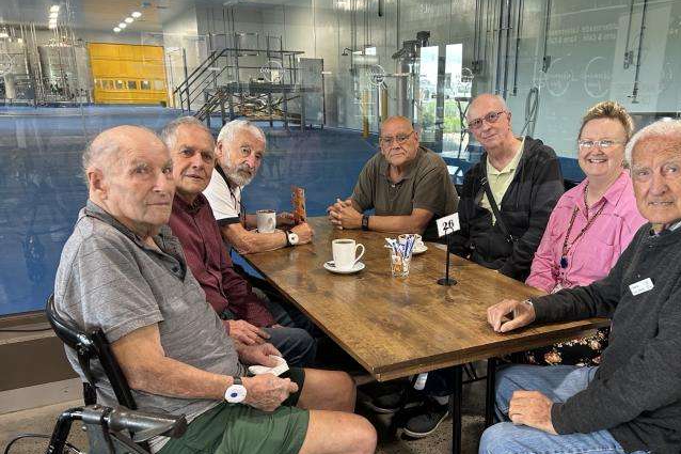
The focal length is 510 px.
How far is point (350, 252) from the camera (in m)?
1.911
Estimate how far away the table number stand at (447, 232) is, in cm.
180.9
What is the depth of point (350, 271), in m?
1.949
